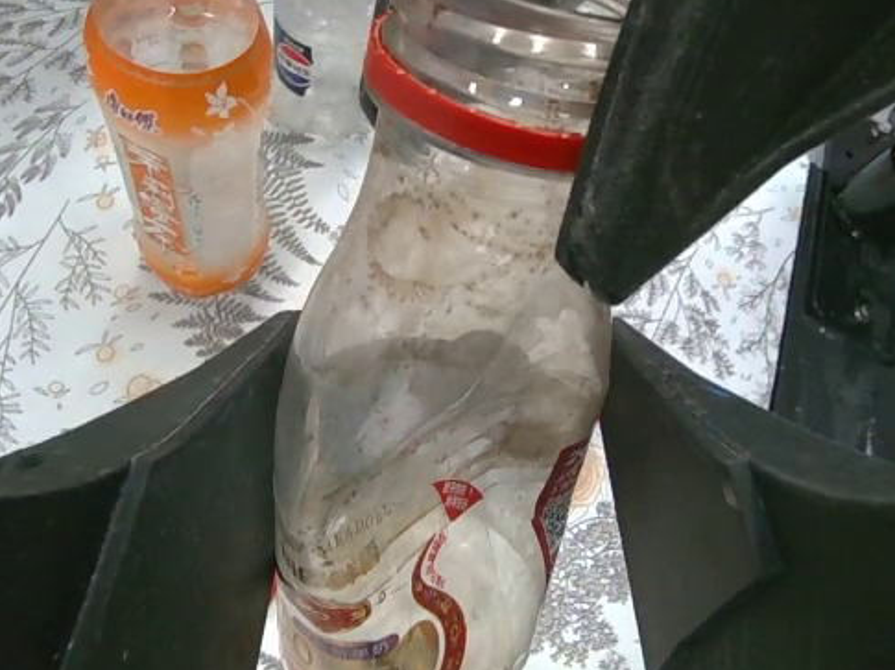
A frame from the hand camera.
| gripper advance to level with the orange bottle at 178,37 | 12 cm |
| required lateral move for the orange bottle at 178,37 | left |
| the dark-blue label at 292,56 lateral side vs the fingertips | left |
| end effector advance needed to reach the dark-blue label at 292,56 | 24 cm |
